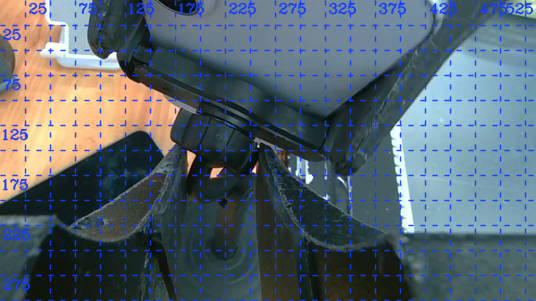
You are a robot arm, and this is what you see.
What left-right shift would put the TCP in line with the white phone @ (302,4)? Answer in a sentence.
Taken left-right from the claw, the white phone @ (302,4) is located 1.8 cm right.
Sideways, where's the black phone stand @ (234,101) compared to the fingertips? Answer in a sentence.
The side offset from the fingertips to the black phone stand @ (234,101) works out to 0.4 cm right.
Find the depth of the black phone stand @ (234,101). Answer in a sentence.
Looking through the camera, the black phone stand @ (234,101) is about 11.4 cm away.
